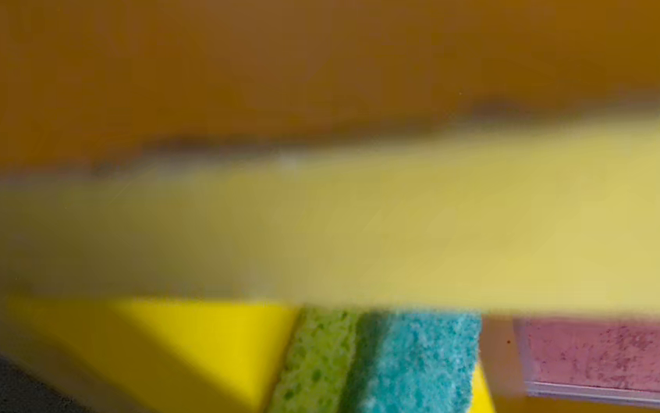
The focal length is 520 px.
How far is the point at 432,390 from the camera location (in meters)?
0.117

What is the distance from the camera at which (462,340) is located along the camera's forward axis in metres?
0.133

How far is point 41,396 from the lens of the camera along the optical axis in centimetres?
6.7

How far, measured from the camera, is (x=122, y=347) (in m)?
0.064

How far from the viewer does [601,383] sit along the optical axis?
72.0 cm
